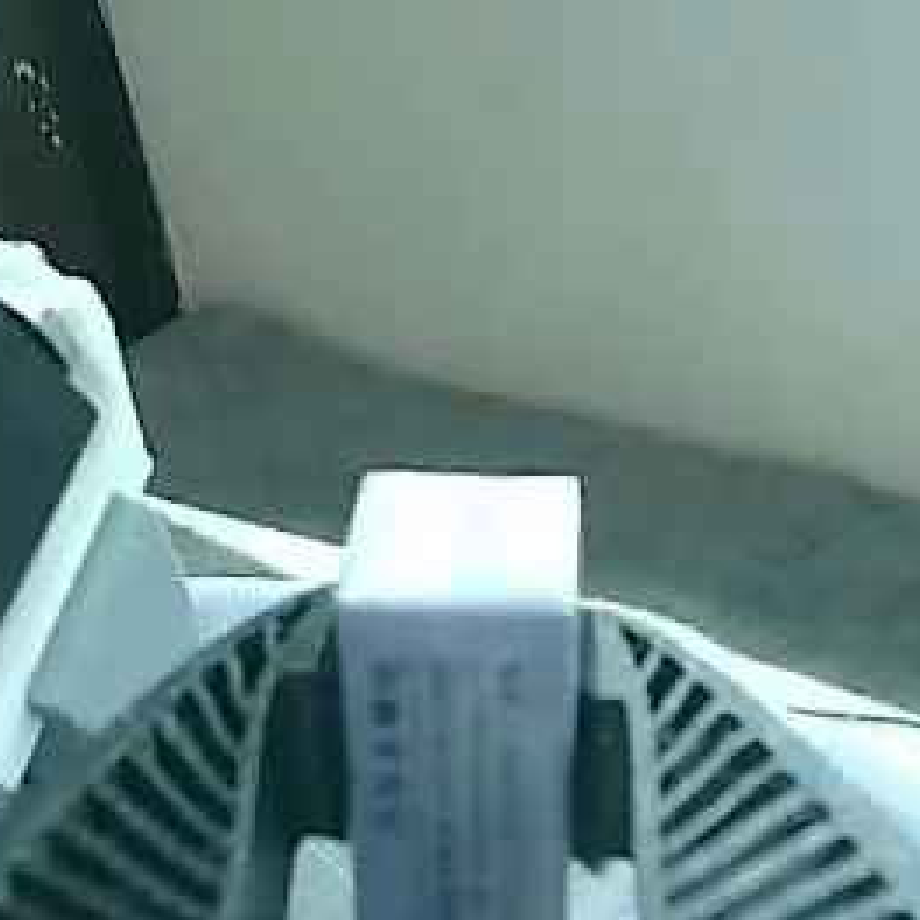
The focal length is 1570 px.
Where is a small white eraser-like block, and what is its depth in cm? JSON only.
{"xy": [456, 596], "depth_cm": 11.8}
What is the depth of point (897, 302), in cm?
52.4
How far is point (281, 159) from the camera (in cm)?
70.6
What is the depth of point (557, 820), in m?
0.125
